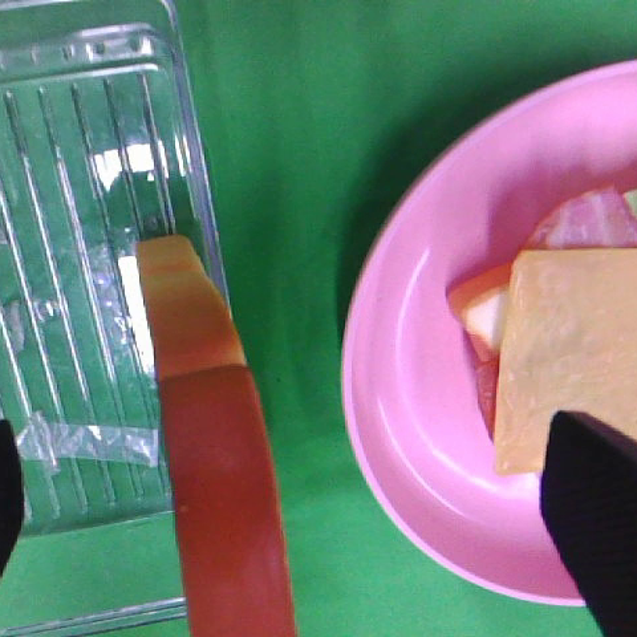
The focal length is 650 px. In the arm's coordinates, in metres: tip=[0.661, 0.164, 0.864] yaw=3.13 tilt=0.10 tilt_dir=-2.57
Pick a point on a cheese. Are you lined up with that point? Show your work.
Cheese: pixel (601, 364)
Spot straight below the gripper: (280, 461)
Offset right in the picture ~ 0.120 m
Offset up in the picture ~ -0.024 m, after correcting for the viewing angle (in raw pixels, the point is above the landing spot)
Picture right, in the arm's axes = (cos(yaw), sin(yaw)) = (cos(3.13), sin(3.13)) = (-1.000, 0.012)
Picture up, in the arm's axes = (-sin(yaw), cos(yaw)) = (-0.012, -1.000)
Move = offset right * picture right + offset up * picture up = 0.120 * (-1.000, 0.012) + (-0.024) * (-0.012, -1.000) = (-0.120, 0.025) m
Goal = tip + move = (0.661, 0.164) + (-0.120, 0.025) = (0.541, 0.189) m
Distance to move = sqrt((-0.120)**2 + 0.025**2) = 0.123 m
Lined up (within 0.02 m)? 0.123 >= 0.02, so no
